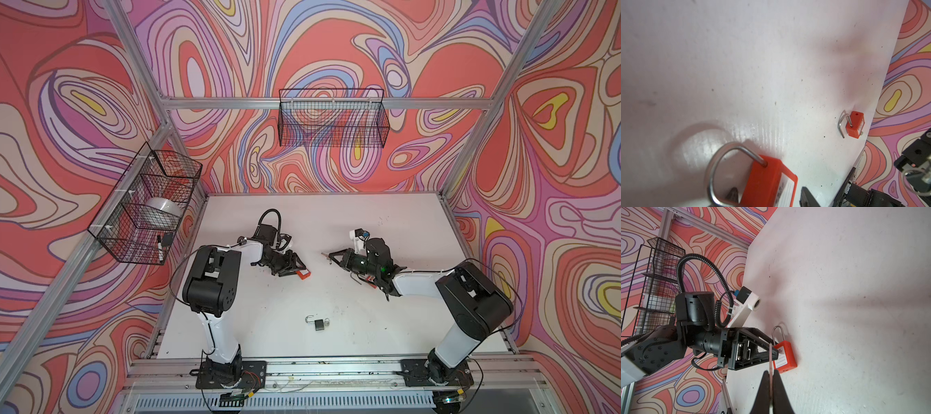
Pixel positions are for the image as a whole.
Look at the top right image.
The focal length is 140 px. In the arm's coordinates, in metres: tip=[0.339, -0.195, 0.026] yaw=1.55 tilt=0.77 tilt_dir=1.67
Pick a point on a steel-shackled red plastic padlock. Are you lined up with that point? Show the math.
Steel-shackled red plastic padlock: pixel (767, 193)
Where the gripper would land, going straight down: (767, 197)
Offset right in the picture ≈ -0.004 m
Offset up in the picture ≈ 0.011 m
Picture right, in the arm's axes = (cos(yaw), sin(yaw)) = (cos(1.55), sin(1.55)) = (0.021, 1.000)
Picture up, in the arm's axes = (-sin(yaw), cos(yaw)) = (-1.000, 0.021)
Move = offset right × picture right + offset up × picture up = -0.004 × (0.021, 1.000) + 0.011 × (-1.000, 0.021) = (-0.011, -0.004) m
Goal = tip + move = (0.339, -0.195) + (-0.011, -0.004) = (0.328, -0.199) m
Length of the move = √((-0.011)² + (-0.004)²) = 0.012 m
Lined up (within 0.02 m)? 0.012 < 0.02, so yes
